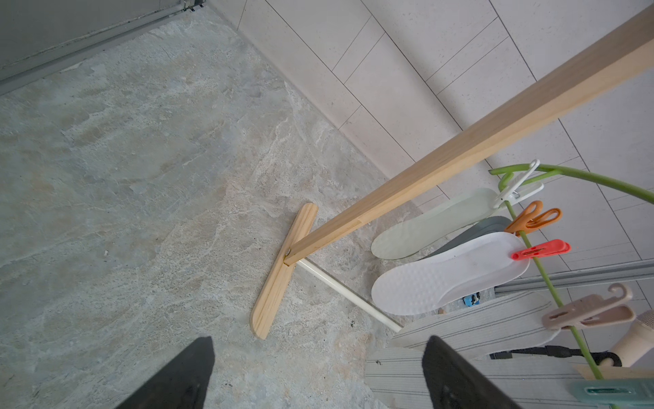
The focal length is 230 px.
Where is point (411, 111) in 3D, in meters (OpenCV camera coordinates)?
(0.211, -0.217, 0.514)

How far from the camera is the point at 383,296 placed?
0.388 meters

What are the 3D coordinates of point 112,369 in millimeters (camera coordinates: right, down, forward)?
(-194, 137, 215)

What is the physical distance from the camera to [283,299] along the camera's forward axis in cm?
33.5

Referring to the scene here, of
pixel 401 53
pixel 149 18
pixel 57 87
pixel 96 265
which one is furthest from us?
pixel 401 53

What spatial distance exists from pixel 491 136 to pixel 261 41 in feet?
1.745

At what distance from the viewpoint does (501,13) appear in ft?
1.216

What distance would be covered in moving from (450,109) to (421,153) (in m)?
0.112

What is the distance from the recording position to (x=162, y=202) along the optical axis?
287 mm

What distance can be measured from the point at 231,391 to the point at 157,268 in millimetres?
157

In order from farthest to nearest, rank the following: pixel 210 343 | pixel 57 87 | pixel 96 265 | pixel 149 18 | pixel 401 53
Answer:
pixel 401 53 → pixel 149 18 → pixel 57 87 → pixel 96 265 → pixel 210 343

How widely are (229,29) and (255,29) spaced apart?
58 millimetres

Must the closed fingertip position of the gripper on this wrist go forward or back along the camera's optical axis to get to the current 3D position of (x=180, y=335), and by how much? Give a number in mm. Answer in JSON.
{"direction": "forward", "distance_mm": 158}

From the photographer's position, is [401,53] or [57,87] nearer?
[57,87]

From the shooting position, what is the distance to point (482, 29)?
15.34 inches

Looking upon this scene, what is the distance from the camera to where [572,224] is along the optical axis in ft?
1.922

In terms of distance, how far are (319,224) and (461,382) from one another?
360 mm

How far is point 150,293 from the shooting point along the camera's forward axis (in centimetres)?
25.0

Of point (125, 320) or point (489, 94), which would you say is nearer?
point (125, 320)

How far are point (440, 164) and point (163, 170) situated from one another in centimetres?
32.2

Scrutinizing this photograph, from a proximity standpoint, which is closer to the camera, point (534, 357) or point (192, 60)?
point (534, 357)

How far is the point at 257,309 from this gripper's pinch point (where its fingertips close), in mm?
229

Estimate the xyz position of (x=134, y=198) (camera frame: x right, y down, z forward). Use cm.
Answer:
(-21.8, -1.8, 27.1)

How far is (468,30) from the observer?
1.300 ft

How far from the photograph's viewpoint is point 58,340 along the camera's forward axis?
7.97 inches

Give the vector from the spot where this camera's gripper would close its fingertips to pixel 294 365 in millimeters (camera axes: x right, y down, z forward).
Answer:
(-32, 143, 217)

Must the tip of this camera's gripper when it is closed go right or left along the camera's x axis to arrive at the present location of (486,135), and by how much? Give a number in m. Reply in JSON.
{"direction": "right", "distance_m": 0.110}
